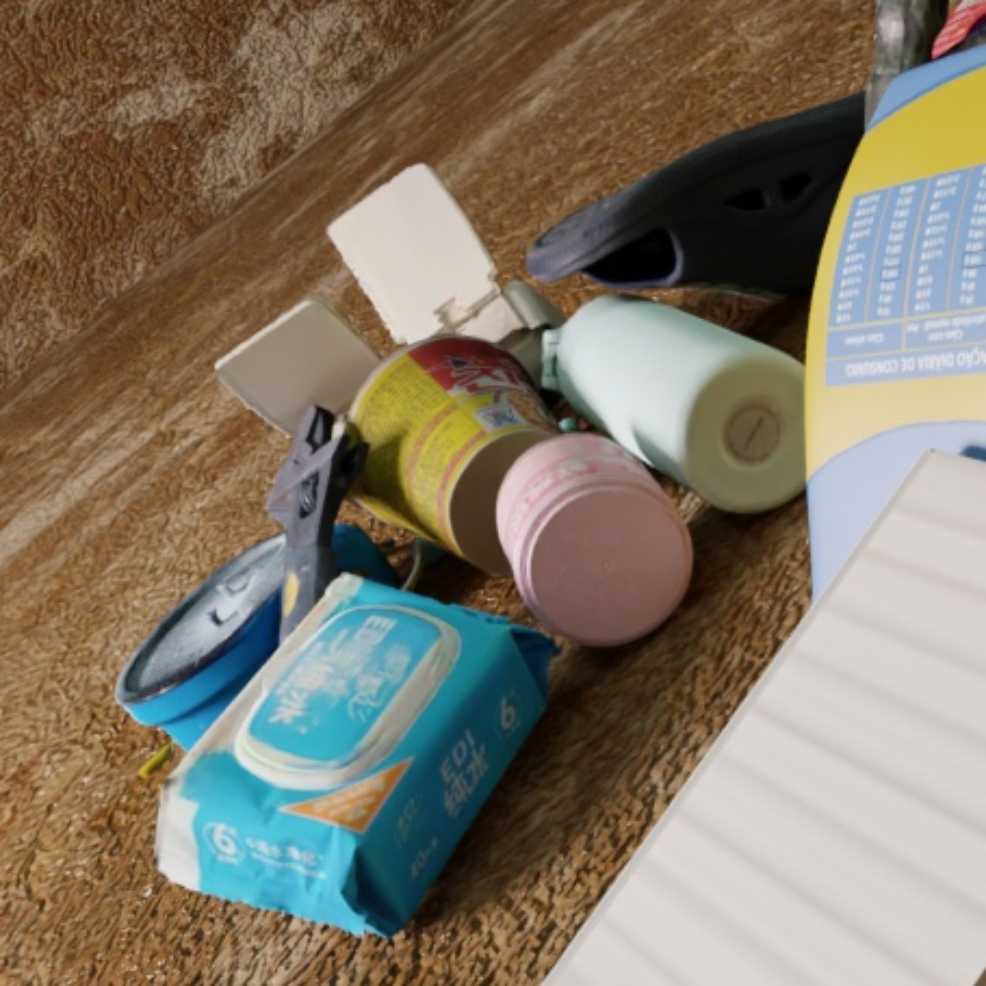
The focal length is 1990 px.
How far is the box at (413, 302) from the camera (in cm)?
99.4
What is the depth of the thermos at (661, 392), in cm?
85.1
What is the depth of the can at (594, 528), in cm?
77.2
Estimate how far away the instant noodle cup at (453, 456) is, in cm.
90.0
